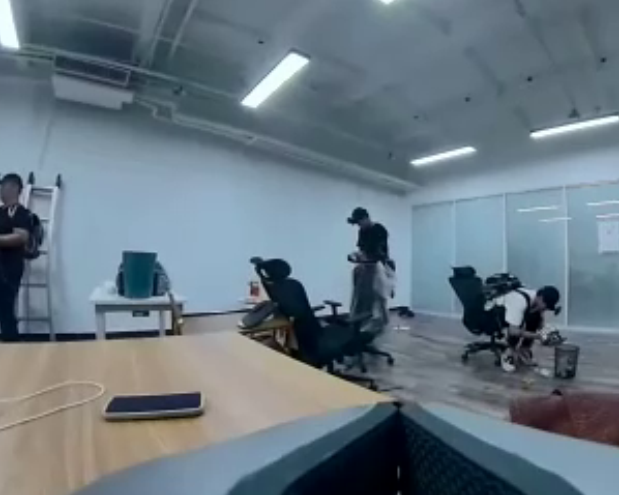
Of the point at <373, 75> and the point at <253, 390>, which has the smaller depth?
Answer: The point at <253, 390>.
how far away is the point at <251, 177> from the camera in this shot
Answer: Around 478 cm.
what depth is the point at <148, 433> at
Answer: Around 41 cm.
how much behind the point at <222, 303> is the point at <307, 197>
Answer: Around 91 cm.
Roughly how far is the point at <398, 85> from the point at <373, 75> in the actual scene?
Answer: Around 46 cm.
Please compute the straight-line distance between the point at <307, 197> and the point at <253, 390>.
Answer: Around 483 cm.
For the log: distance between the point at <251, 177> and the point at <148, 433>?
Answer: Around 461 cm.
Need depth of the point at <398, 85> from the camera.
Answer: Around 425 cm.
